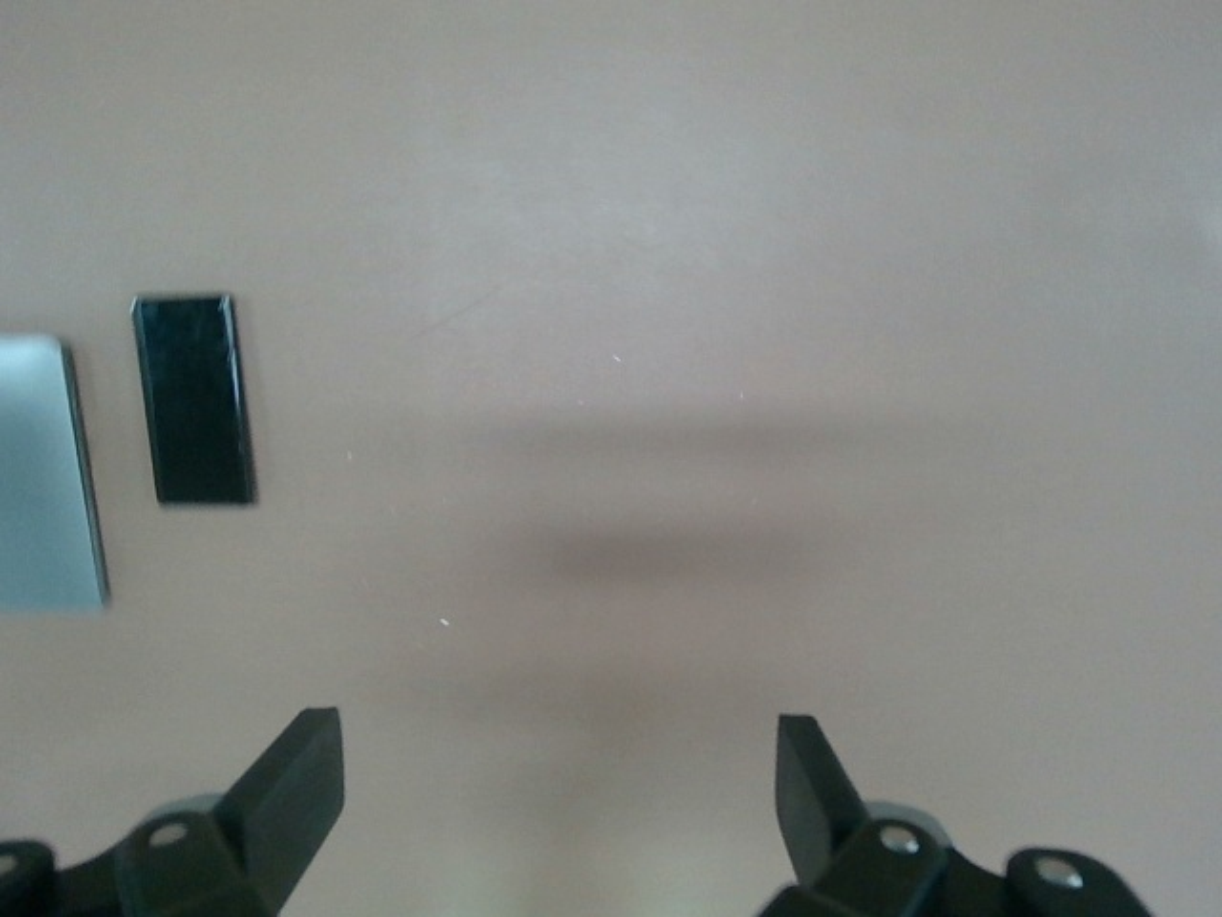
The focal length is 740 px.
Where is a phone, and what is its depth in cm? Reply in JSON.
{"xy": [184, 333], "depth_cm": 54.1}
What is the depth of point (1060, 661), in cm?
58.0
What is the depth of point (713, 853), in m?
0.62
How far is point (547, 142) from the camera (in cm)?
51.0
